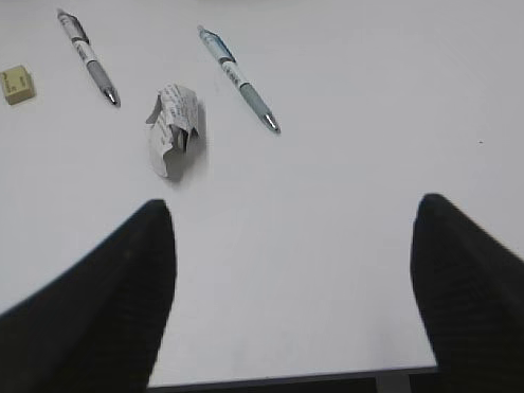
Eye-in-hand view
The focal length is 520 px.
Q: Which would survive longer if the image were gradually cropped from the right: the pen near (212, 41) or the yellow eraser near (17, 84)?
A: The yellow eraser.
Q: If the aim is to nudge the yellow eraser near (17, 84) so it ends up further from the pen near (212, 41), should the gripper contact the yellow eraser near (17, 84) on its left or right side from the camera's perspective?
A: Right.
